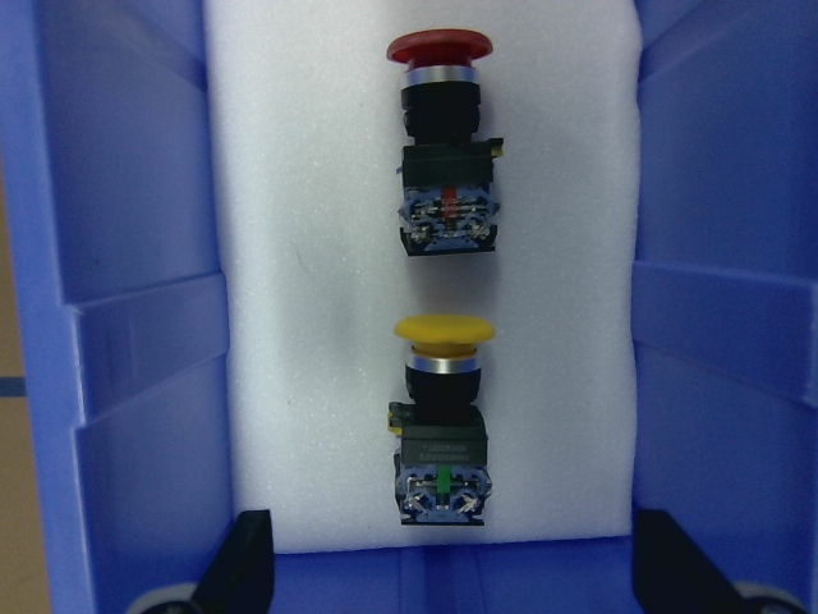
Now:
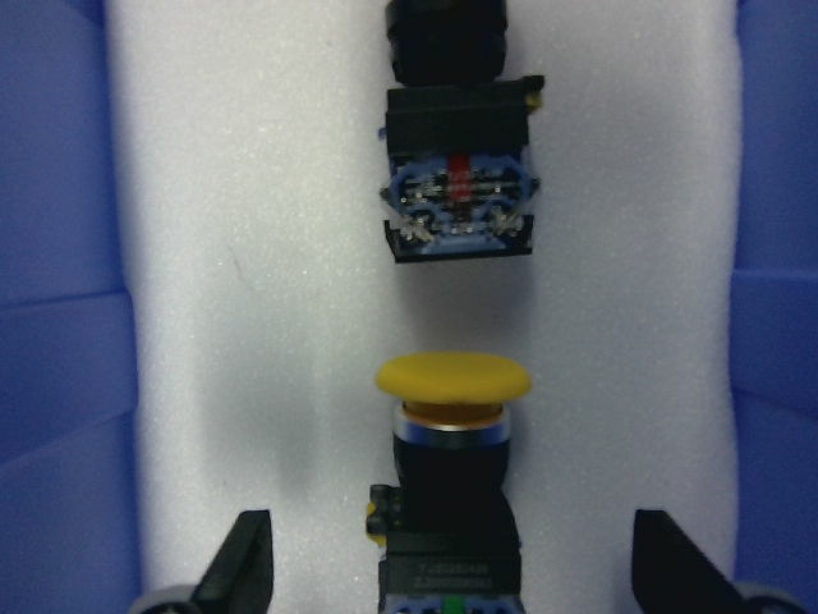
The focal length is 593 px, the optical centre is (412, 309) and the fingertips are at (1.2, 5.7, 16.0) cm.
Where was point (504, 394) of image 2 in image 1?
[477, 340]
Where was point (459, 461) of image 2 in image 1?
[447, 381]
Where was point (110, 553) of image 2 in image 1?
[210, 450]
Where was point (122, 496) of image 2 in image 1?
[221, 410]
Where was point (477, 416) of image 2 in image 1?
[459, 353]
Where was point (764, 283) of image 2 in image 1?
[653, 270]
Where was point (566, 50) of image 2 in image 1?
[522, 111]
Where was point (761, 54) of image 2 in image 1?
[652, 115]
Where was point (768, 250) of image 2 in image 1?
[657, 248]
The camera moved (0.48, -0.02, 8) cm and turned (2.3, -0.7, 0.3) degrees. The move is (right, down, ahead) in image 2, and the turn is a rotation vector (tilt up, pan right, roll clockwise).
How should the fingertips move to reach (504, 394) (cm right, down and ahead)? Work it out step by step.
Match in image 1: (477, 340)
Lens distortion: small
Without the rotation = (477, 340) rotated by (-2.3, 0.7, -0.3) degrees = (485, 364)
Disparity in y = 364 - 394 = -30 px
Pixels from centre = 364 - 309 = 55 px
Depth = (focal length × move down - pixels from centre × move ahead) / disparity = (593 × (-0.02) - 55 × 8) / (-30) = (-11.86 - 440) / (-30) = -451.86 / (-30) = 15.1 cm
Right of the camera = (x - centre x) × depth / focal length = (504 - 412) × 15.1 / 593 = 2.3 cm
Down from the camera = (y - centre y) × depth / focal length = (394 - 309) × 15.1 / 593 = 2.2 cm
Offset = (right, down, depth) - fingertips = (2.3, 2.2, 15.1) - (1.2, 5.7, 16.0) = (1.1, -3.5, -0.9) cm
Between the fingers? no
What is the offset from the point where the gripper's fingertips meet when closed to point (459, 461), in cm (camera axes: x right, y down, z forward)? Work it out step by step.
Match in image 1: (447, 381)
Lens distortion: small
Without the rotation = (447, 381) rotated by (-2.3, 0.7, -0.3) degrees = (455, 405)
Disparity in y = 405 - 461 = -56 px
Pixels from centre = 405 - 309 = 96 px
Depth = (focal length × move down - pixels from centre × move ahead) / disparity = (593 × (-0.02) - 96 × 8) / (-56) = (-11.86 - 768) / (-56) = -779.86 / (-56) = 13.9 cm
Right of the camera = (x - centre x) × depth / focal length = (459 - 412) × 13.9 / 593 = 1.1 cm
Down from the camera = (y - centre y) × depth / focal length = (461 - 309) × 13.9 / 593 = 3.6 cm
Offset = (right, down, depth) - fingertips = (1.1, 3.6, 13.9) - (1.2, 5.7, 16.0) = (-0.1, -2.1, -2.1) cm
Between the fingers? no
